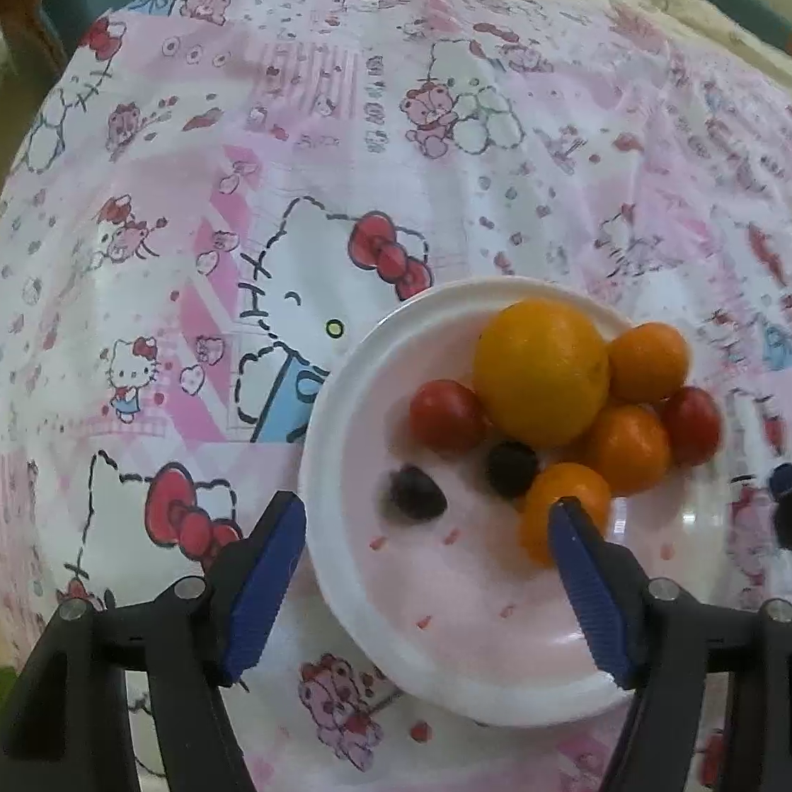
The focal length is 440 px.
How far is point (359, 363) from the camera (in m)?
0.174
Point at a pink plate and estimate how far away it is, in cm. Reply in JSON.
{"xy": [475, 630], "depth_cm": 15.7}
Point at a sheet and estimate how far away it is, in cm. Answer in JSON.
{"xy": [176, 288], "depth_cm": 17.0}
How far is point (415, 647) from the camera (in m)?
0.139
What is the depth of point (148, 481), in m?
0.138
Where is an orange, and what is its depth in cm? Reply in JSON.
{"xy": [542, 355], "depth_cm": 15.9}
